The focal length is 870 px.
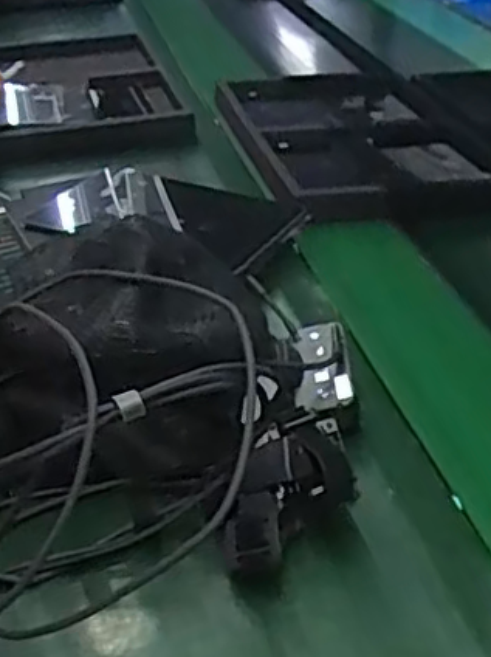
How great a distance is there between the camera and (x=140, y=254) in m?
0.59

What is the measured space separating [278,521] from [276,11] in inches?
61.25

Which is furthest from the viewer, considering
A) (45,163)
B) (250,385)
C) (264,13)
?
(264,13)

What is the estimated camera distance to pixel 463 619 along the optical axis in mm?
536

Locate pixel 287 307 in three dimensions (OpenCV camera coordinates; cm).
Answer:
(3.9, -2.0, 82.4)

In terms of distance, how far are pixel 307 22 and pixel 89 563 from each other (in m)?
1.57

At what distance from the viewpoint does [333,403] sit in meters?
0.65

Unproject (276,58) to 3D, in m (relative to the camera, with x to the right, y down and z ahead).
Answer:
(0.071, -0.630, 2.045)

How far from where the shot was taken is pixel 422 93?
53.11 inches

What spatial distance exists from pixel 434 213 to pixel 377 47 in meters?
1.41

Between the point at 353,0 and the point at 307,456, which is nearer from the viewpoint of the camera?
the point at 307,456

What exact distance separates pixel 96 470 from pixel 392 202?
53.3 cm

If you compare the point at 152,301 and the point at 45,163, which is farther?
the point at 45,163

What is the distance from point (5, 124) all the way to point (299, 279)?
0.51 meters

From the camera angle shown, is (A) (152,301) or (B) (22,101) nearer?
(A) (152,301)

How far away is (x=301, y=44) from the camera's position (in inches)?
75.28

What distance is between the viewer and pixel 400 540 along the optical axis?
58.4cm

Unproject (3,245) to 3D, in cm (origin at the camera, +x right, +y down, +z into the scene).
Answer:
(-25.0, -8.6, 89.2)

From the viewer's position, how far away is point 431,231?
1.03 meters

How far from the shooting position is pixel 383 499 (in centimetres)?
61.1

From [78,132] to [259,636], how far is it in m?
0.80

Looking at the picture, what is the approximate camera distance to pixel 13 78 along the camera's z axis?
1230 mm

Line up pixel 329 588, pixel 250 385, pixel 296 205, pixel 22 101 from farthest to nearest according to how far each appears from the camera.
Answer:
pixel 22 101 → pixel 296 205 → pixel 329 588 → pixel 250 385
